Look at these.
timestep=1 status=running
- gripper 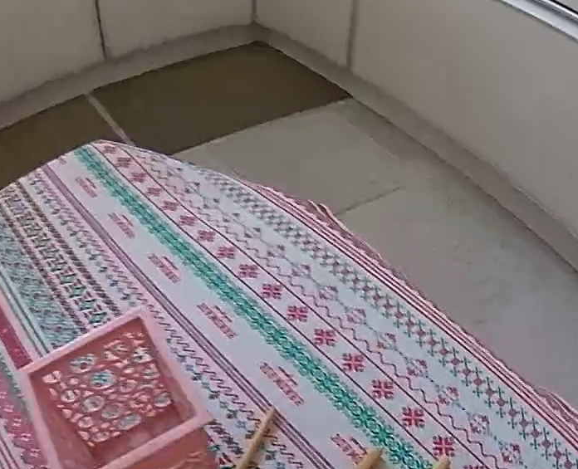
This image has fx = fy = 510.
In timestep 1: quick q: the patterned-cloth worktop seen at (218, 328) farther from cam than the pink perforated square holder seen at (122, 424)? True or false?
True
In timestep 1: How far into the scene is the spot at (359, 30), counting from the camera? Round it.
98 cm
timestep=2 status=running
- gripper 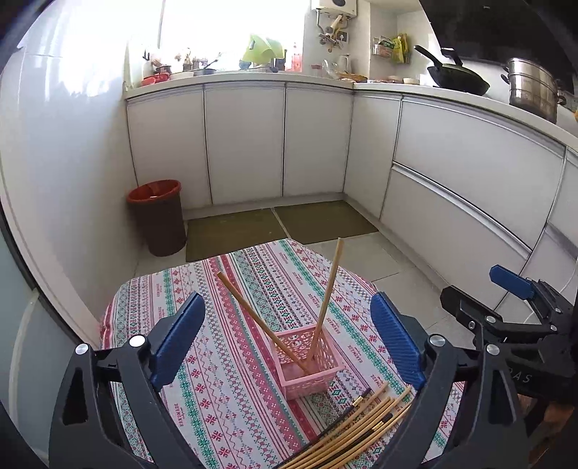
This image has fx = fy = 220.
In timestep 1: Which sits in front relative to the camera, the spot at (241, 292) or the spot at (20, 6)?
The spot at (241, 292)
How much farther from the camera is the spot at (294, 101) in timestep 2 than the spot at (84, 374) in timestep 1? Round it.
73 cm
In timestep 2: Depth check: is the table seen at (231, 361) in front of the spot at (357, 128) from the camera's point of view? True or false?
True
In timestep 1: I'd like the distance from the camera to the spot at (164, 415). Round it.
31 cm
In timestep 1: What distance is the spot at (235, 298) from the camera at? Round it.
39 cm
